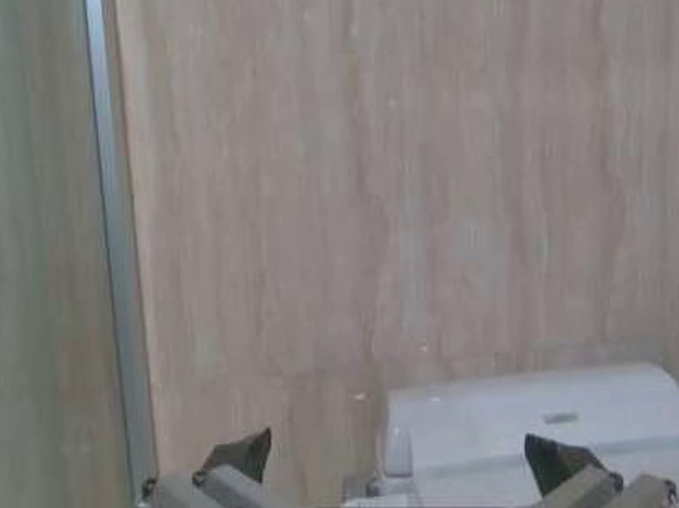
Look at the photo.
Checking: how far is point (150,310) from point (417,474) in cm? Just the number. 48.7
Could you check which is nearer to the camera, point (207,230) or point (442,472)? point (442,472)
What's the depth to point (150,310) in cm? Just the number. 85.9
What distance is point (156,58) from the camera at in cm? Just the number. 82.6
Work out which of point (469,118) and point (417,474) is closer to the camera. point (417,474)
